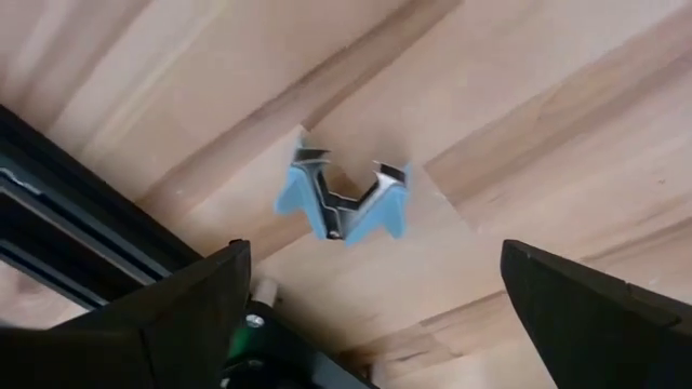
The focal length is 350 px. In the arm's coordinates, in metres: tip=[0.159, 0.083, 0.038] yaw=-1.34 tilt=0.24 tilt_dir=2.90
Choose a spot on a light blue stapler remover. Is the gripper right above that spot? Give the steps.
Light blue stapler remover: pixel (344, 217)
Where the gripper would land: (384, 201)
Offset right in the picture ≈ -0.017 m
Offset up in the picture ≈ -0.016 m
Picture right, in the arm's axes = (cos(yaw), sin(yaw)) = (cos(-1.34), sin(-1.34)) = (0.229, -0.973)
Picture up, in the arm's axes = (-sin(yaw), cos(yaw)) = (0.973, 0.229)
Move = offset right * picture right + offset up * picture up = -0.017 * (0.229, -0.973) + (-0.016) * (0.973, 0.229) = (-0.019, 0.013) m
Goal = tip + move = (0.159, 0.083) + (-0.019, 0.013) = (0.140, 0.096) m
Length of the move = sqrt((-0.019)^2 + 0.013^2) = 0.023 m
Lined up (within 0.02 m)? 0.023 >= 0.02, so no
